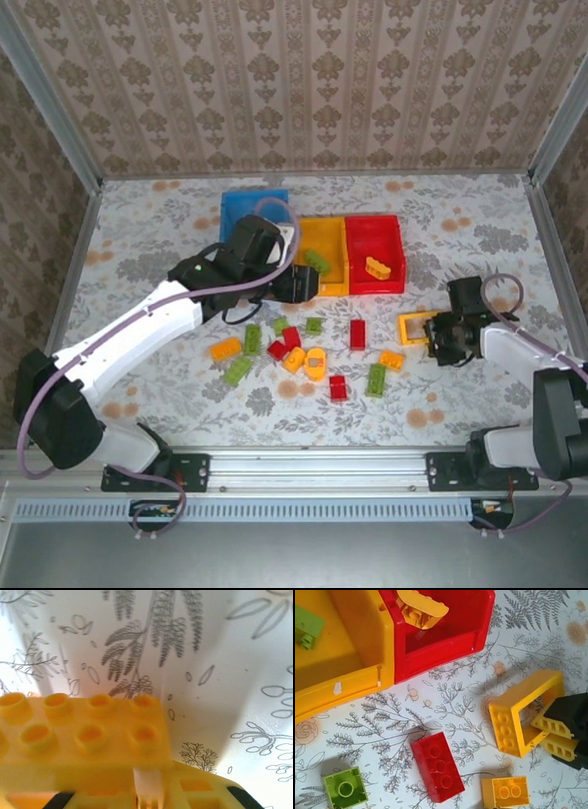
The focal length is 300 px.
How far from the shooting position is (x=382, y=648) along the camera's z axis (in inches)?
10.22

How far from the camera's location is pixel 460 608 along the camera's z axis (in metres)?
0.342

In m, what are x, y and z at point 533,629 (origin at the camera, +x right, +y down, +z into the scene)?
(0.129, -0.099, 0.449)

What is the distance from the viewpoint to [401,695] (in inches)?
12.70

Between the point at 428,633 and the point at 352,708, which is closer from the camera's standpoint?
the point at 352,708

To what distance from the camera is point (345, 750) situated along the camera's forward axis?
0.917 feet

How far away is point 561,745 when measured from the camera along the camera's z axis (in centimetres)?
35.3

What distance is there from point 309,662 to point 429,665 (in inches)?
4.65

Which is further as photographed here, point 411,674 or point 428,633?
point 428,633

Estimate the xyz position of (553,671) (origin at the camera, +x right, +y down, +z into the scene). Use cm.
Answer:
(13.7, -3.5, 38.9)

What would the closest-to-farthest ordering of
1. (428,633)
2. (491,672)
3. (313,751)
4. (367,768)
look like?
(313,751)
(367,768)
(428,633)
(491,672)

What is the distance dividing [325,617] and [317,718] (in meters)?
0.105

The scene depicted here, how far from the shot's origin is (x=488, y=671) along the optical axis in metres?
0.388

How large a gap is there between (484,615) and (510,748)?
149 millimetres

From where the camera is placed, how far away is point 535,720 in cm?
36.6

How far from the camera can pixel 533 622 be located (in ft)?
1.487

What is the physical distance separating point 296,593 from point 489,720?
253mm

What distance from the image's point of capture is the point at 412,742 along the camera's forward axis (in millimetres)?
304

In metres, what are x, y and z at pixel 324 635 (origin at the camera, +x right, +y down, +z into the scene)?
(-0.117, -0.064, 0.296)

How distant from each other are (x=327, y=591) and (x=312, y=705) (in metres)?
0.136

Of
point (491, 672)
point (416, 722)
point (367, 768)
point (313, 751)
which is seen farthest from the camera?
point (491, 672)

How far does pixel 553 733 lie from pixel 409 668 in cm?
19.5
